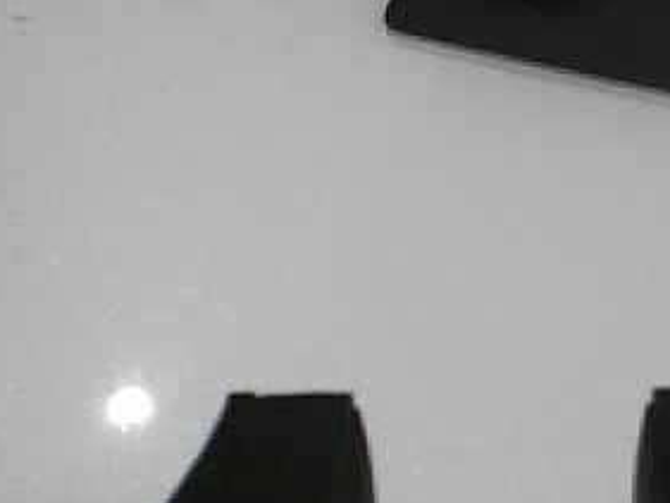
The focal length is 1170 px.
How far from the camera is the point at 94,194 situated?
0.480m

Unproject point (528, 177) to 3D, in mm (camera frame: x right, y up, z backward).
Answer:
(82, 31, -496)

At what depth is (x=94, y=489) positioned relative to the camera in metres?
0.398

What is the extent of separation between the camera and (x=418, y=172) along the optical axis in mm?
495

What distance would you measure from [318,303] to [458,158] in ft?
0.324

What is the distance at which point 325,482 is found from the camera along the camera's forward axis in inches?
3.79

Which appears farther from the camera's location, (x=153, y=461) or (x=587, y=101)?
(x=587, y=101)

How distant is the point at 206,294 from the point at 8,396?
0.076m

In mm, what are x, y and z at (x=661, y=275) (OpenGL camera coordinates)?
(131, -10, -464)

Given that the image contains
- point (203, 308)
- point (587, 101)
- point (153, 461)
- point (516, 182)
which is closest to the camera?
point (153, 461)

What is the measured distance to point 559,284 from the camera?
18.09 inches

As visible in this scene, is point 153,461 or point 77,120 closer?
point 153,461

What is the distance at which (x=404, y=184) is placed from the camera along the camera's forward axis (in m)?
0.491

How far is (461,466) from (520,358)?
0.051 meters

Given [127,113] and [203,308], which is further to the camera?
[127,113]

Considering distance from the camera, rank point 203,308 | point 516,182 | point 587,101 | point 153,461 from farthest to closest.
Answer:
point 587,101
point 516,182
point 203,308
point 153,461

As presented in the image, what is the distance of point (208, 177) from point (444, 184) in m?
0.097

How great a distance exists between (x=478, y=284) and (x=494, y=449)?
2.84 inches

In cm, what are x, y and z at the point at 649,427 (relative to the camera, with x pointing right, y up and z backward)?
(2.8, -1.6, -10.6)

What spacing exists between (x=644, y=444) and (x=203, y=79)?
43.8 centimetres

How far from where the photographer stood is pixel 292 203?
48.2cm

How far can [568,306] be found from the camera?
45.3 centimetres

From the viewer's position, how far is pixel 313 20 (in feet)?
1.827
